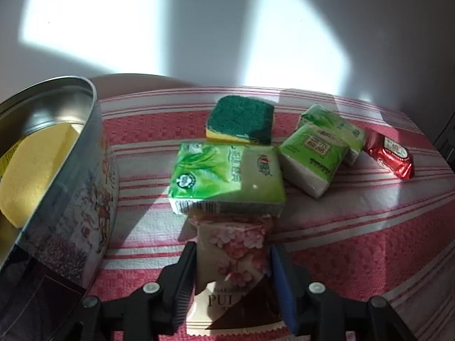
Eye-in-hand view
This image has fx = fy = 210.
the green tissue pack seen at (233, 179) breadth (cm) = 7.0
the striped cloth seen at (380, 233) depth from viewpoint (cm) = 15.2
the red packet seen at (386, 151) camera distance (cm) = 19.5
